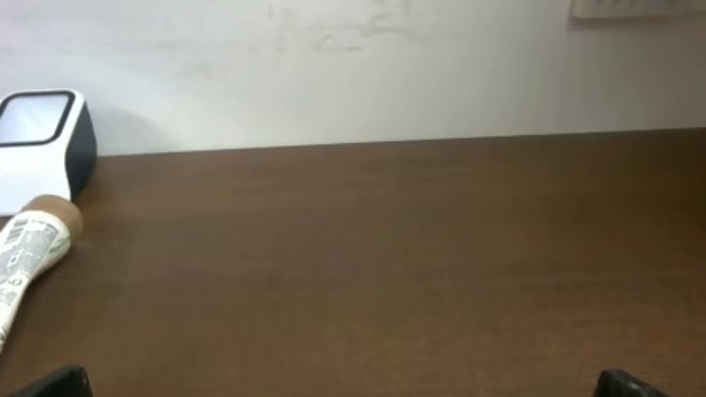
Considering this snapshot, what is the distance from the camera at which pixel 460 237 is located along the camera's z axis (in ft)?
1.49

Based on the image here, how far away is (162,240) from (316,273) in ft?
0.49

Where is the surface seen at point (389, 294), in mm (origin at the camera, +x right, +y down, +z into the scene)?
(28, 72, 385)

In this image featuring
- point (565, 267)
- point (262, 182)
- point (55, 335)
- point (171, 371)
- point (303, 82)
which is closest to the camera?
point (171, 371)

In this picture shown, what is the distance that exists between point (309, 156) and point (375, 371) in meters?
0.34

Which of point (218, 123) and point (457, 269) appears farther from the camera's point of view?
point (218, 123)

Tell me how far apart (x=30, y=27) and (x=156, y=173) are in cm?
19.9

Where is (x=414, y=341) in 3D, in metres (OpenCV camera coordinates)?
(0.041, 0.096, 0.341)

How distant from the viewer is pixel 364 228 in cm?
46.8

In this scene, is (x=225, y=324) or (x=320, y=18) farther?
(x=320, y=18)

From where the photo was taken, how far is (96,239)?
45.3 centimetres

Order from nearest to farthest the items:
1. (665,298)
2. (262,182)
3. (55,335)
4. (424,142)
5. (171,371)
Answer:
(171,371), (55,335), (665,298), (262,182), (424,142)

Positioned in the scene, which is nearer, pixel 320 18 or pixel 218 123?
pixel 320 18

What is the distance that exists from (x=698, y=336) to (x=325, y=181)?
13.84 inches

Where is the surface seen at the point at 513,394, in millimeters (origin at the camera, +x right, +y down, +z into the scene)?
(95, 116, 301)

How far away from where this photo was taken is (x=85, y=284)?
393mm

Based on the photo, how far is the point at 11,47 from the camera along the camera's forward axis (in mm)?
538

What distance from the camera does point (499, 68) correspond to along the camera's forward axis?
0.61 metres

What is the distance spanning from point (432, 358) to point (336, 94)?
367 mm

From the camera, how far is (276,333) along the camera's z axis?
34.7cm

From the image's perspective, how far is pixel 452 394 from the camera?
11.86 inches

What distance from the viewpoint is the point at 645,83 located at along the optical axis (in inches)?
25.32
